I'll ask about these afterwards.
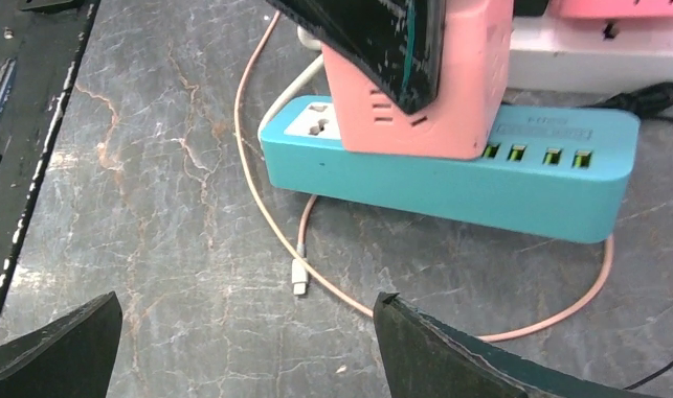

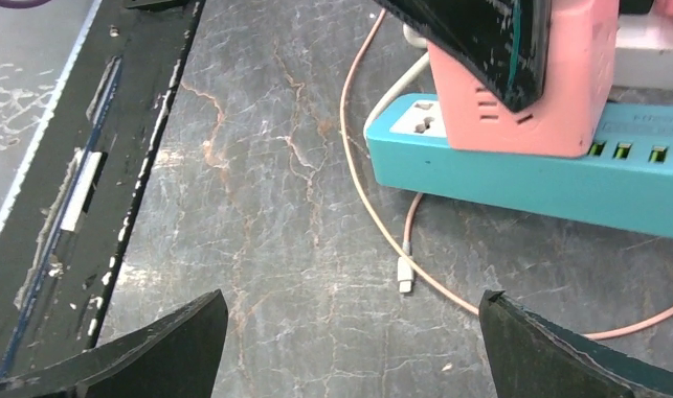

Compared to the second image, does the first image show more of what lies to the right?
yes

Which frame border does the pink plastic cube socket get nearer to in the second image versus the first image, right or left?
right

